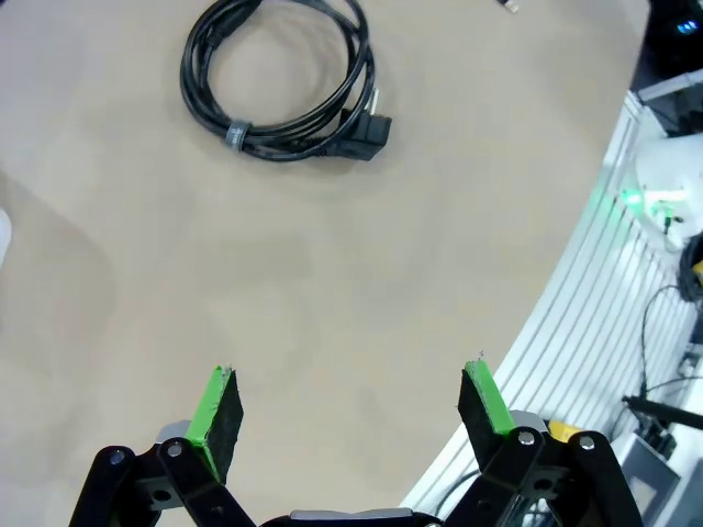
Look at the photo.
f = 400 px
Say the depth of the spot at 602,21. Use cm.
approx. 37.3 cm
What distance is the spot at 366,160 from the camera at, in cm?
approx. 28.4 cm
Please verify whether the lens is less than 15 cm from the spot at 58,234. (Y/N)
N
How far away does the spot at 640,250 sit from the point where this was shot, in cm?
approx. 57.7 cm
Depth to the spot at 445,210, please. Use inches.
approx. 12.3 in
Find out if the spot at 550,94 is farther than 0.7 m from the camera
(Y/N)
N
